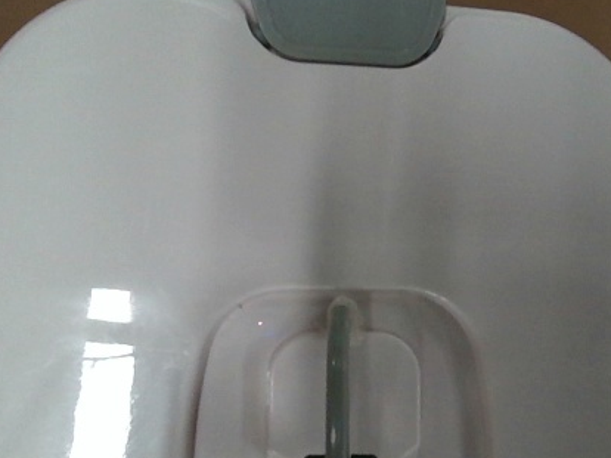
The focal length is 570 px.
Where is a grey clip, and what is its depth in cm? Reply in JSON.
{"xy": [315, 16], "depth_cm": 19.3}
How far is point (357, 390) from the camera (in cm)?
19.3
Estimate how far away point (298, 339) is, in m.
0.193
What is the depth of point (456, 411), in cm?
19.6
